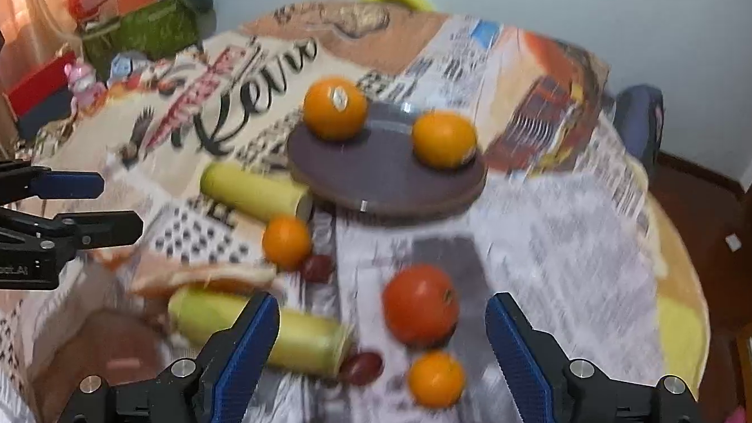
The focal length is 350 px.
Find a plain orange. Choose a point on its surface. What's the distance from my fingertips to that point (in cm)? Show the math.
Where the fingertips would meet: pixel (383, 308), depth ~ 12.9 cm
Plain orange: pixel (443, 138), depth ~ 31.2 cm
Ahead = object depth - fingertip depth = 31.2 - 12.9 = 18.3 cm
Right of the fingertips ~ 5.7 cm
Down from the fingertips ~ -10.4 cm
Straight-line distance = sqrt(ahead**2 + right**2 + down**2) = sqrt(18.3**2 + 5.7**2 + (-10.4)**2) = 21.8 cm
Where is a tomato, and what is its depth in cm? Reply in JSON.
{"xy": [421, 303], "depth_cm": 19.8}
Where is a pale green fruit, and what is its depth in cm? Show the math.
Position in the image: (256, 190)
Opposite edges: (249, 217), (261, 173)
Size in the image = sqrt((261 - 249)**2 + (217 - 173)**2) = 46 px
Actual size ~ 3.8 cm
Depth = focal length * actual size / size in the image = 350 * 3.8 / 46 = 28.9 cm
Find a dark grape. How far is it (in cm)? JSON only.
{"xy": [315, 268], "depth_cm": 23.5}
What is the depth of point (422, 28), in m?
0.58
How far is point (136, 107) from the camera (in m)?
0.36
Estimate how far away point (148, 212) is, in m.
0.28
